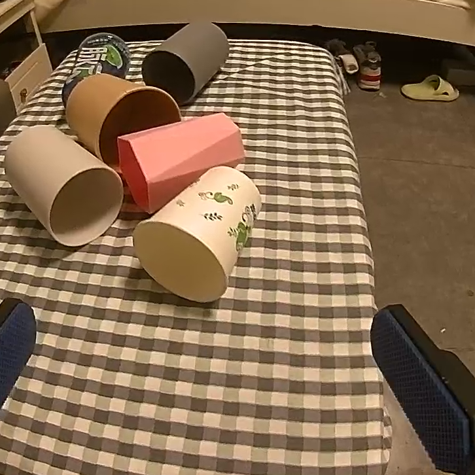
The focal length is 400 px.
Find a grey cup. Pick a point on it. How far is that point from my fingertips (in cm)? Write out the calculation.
Where the fingertips would meet: pixel (208, 298), depth ~ 12.9 cm
Grey cup: pixel (186, 61), depth ~ 40.9 cm
Forward = object depth - fingertip depth = 40.9 - 12.9 = 28.0 cm
Right of the fingertips ~ -2.1 cm
Down from the fingertips ~ -16.8 cm
Total distance = sqrt(forward**2 + right**2 + down**2) = sqrt(28.0**2 + (-2.1)**2 + (-16.8)**2) = 32.7 cm
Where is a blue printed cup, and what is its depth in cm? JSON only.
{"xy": [97, 57], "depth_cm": 42.2}
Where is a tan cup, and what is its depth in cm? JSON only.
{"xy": [117, 120], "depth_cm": 34.7}
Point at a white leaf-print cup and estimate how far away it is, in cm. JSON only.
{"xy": [197, 236], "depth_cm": 24.0}
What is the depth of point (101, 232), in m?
0.326
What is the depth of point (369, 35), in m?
1.404
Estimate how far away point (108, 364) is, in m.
0.245
